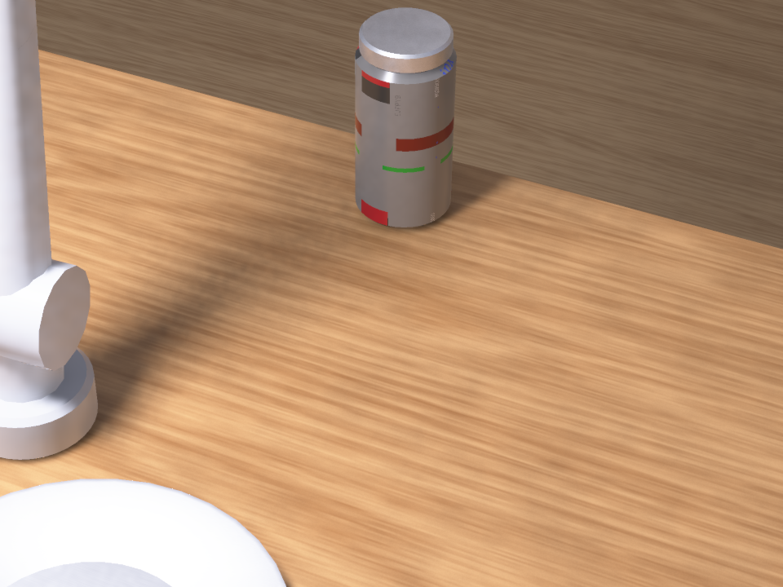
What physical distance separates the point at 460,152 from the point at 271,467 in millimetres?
1457

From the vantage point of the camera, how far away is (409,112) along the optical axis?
1222 millimetres

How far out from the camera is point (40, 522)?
1055 mm

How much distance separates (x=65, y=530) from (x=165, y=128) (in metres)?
0.423

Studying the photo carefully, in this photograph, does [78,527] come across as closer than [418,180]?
Yes

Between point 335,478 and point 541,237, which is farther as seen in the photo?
point 541,237

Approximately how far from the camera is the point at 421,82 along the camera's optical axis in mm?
1208

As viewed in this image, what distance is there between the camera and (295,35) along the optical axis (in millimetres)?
2752

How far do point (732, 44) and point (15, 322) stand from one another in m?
1.891

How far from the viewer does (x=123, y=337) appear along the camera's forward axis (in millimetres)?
1200

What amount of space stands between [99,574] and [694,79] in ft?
5.934

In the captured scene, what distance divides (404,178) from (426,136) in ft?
0.120

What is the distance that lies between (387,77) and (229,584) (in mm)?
371

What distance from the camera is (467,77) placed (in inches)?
105.04

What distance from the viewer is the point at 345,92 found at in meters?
2.635

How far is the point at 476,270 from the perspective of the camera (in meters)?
1.258

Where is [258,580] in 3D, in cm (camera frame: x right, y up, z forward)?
(-7.4, -16.1, 101.8)

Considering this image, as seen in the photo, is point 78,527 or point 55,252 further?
point 55,252

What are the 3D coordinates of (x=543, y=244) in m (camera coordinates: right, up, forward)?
(0.107, 0.034, 1.281)

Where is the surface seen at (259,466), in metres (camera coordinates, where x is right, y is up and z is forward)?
(-0.081, -0.106, 1.110)

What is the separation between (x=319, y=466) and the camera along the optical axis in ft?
3.645
